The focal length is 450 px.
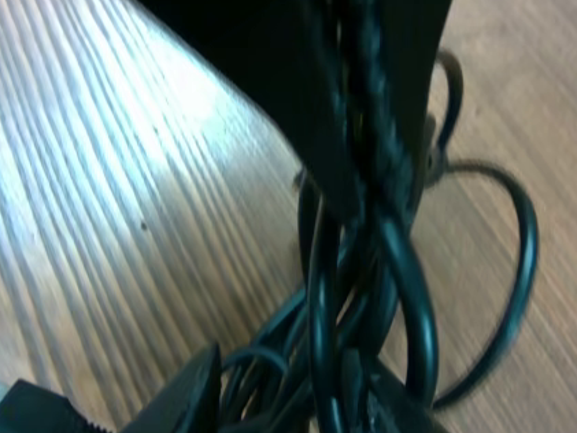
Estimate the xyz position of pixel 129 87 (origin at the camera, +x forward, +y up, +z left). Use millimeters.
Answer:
(243, 72, 88)

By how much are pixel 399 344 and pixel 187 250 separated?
0.387 feet

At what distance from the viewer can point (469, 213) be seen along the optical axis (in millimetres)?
256

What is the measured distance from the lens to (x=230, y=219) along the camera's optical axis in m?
0.232

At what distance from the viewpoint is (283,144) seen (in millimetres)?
248

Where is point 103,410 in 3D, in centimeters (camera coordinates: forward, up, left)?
(20.0, -8.7, 8.3)

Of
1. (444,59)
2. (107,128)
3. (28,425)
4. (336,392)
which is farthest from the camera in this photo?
(444,59)

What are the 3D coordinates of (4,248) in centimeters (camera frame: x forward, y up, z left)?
(21.1, -1.5, 13.6)

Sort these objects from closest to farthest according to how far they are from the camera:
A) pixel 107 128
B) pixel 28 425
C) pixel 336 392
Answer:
pixel 336 392, pixel 28 425, pixel 107 128

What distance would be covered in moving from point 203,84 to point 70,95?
71mm

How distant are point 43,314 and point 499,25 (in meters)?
0.328

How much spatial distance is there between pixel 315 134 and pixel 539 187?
0.255 metres

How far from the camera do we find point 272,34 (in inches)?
1.85

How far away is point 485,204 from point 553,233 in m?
0.044

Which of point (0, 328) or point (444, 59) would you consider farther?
point (444, 59)

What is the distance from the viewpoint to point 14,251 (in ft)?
0.695

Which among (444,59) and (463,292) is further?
(444,59)

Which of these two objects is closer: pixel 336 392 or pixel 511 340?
pixel 336 392

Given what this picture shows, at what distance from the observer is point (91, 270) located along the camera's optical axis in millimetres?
215

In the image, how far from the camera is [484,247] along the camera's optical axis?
251 mm

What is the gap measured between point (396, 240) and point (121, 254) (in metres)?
0.170

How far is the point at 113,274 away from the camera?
216 millimetres

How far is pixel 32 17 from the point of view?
24.5 cm
